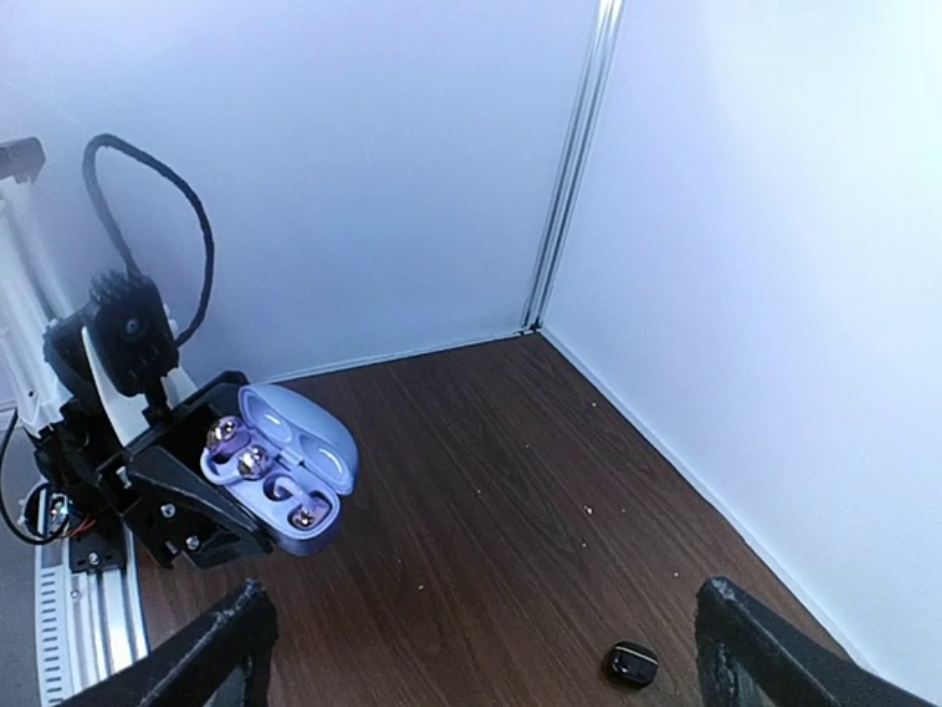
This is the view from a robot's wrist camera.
Measured at the fingertips, my distance to the charging case @ (309,445) is 11.2 cm.
